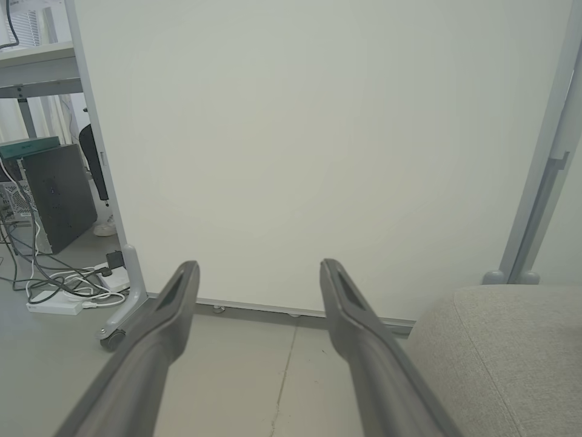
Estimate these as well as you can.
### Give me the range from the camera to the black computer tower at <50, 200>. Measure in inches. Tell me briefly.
Maybe 50.7 inches.

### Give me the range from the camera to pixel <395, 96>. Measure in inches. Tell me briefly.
Maybe 24.4 inches.

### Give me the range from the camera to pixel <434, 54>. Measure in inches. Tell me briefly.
Maybe 23.3 inches.

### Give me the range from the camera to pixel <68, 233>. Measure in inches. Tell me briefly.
Maybe 55.6 inches.

